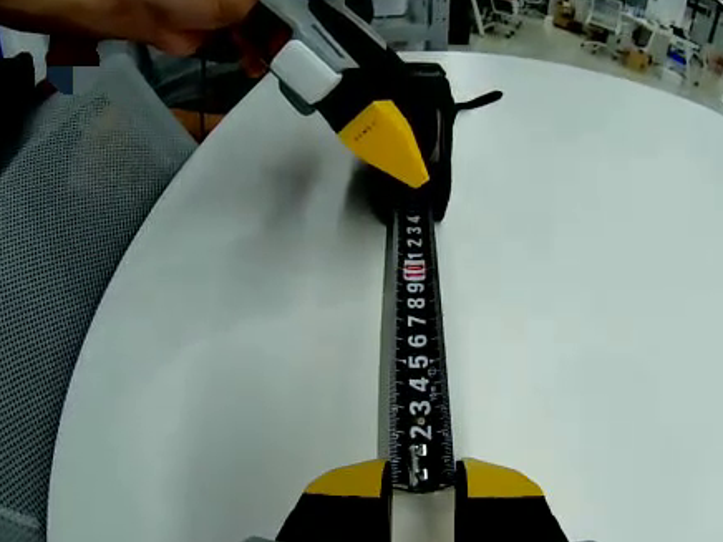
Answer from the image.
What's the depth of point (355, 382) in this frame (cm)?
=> Estimated at 15 cm.
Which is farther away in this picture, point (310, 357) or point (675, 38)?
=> Farther: point (675, 38)
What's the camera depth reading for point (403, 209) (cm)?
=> It's about 19 cm away.
